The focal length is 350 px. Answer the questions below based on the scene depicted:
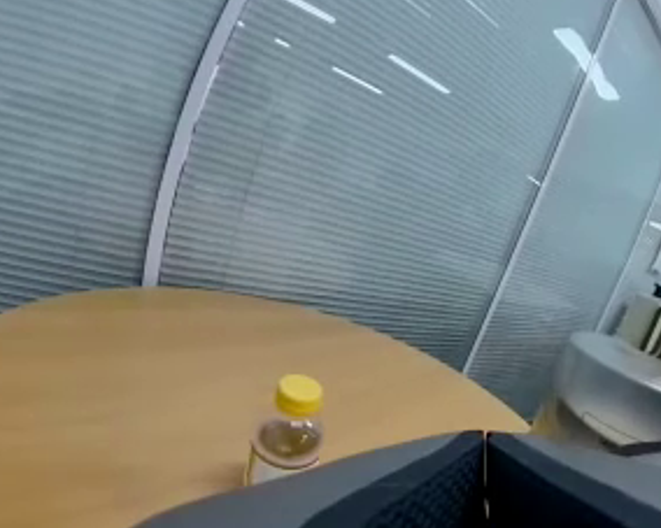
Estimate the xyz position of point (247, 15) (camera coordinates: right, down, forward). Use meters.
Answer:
(-0.213, -0.517, 0.711)

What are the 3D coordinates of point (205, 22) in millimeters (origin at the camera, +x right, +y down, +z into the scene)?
(-294, -487, 698)

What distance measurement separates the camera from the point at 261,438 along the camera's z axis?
13.33 inches

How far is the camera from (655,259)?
1.715 m

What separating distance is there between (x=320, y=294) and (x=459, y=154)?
577 mm

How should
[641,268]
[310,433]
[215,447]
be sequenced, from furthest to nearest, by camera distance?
1. [641,268]
2. [215,447]
3. [310,433]

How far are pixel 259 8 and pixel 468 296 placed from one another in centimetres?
107.6

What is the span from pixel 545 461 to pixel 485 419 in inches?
25.77

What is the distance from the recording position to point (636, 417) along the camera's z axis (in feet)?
0.231

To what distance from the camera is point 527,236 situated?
1192mm

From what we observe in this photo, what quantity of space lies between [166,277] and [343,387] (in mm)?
502

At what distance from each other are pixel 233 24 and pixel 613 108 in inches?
57.12

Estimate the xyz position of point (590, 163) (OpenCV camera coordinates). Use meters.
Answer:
(1.049, -0.447, 1.164)

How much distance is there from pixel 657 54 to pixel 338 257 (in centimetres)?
180.9

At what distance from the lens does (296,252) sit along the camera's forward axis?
952 millimetres

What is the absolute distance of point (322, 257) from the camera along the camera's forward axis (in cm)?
98.0

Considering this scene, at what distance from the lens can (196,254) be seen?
0.883m

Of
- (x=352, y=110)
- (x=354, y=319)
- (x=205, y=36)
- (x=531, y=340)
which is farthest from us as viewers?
(x=531, y=340)

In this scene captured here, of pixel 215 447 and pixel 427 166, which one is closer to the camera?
pixel 215 447

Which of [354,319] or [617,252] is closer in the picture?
[354,319]

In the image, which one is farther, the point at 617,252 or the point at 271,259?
the point at 617,252

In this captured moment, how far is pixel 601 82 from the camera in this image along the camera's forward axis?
40.12 inches

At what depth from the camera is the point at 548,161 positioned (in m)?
1.094
